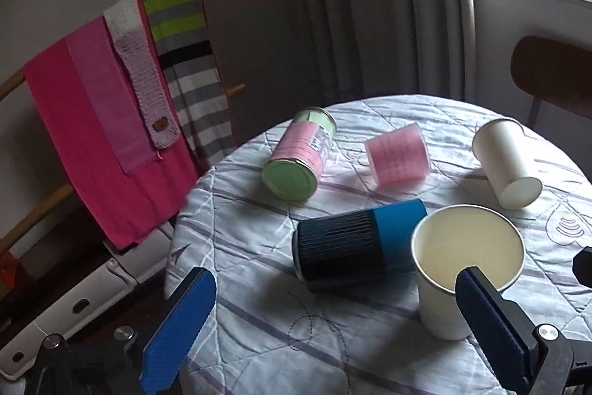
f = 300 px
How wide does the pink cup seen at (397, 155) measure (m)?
0.066 m
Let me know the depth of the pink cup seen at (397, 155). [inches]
12.7 in
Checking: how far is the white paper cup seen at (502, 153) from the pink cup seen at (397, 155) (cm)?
11.6 cm
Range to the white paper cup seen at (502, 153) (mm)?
275 mm
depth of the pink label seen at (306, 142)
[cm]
34.5 cm
